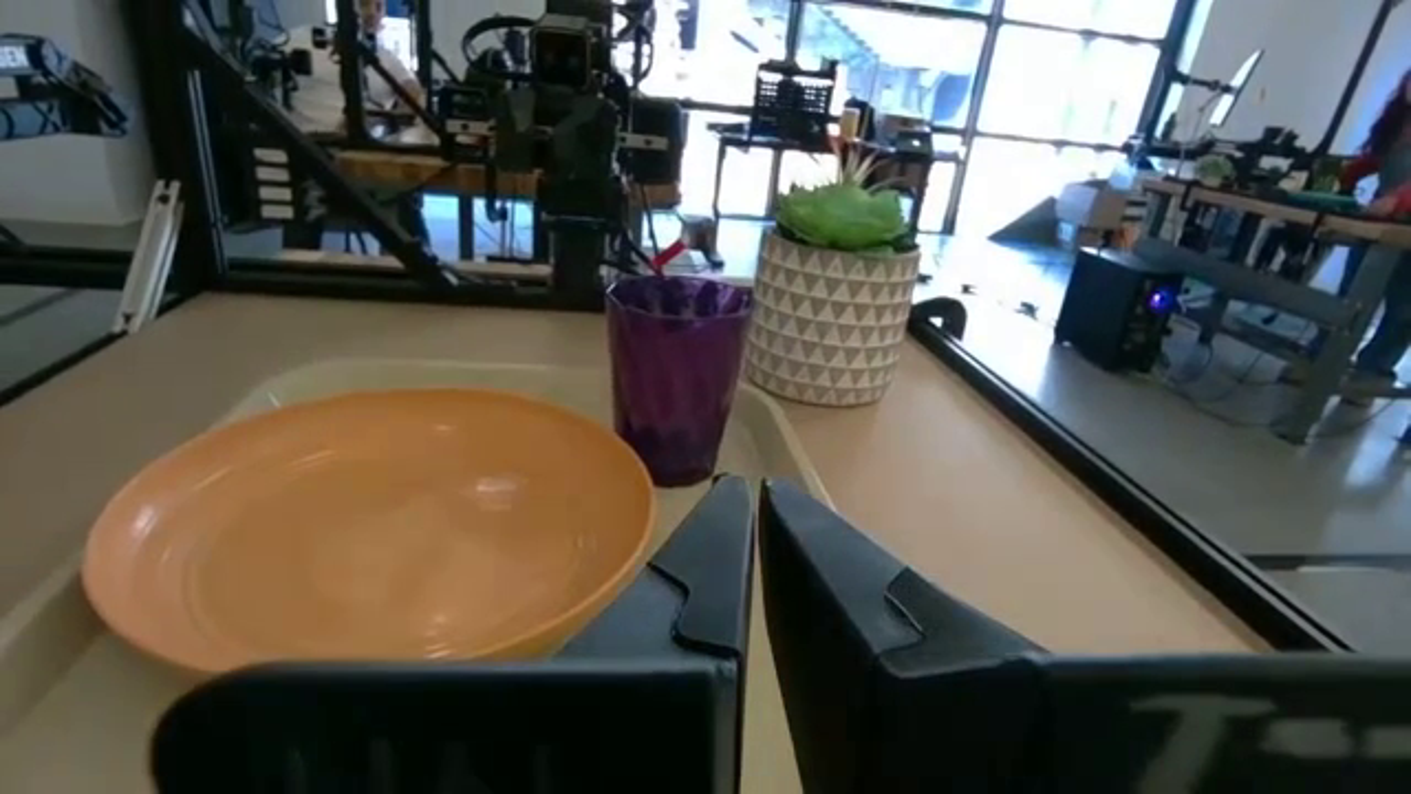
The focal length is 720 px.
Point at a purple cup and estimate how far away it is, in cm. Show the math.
Position in the image: (697, 331)
Edges: (612, 368), (733, 392)
Size in the image = √((733 - 612)² + (392 - 368)²) = 123 px
Physical size ≈ 7.6 cm
Distance from the camera = focal length × physical size / size in the image = 720 × 7.6 / 123 = 44.5 cm
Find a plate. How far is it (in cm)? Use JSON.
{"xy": [380, 526], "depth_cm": 39.1}
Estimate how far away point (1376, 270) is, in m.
3.04
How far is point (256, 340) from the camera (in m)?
0.62
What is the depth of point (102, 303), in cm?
68.5
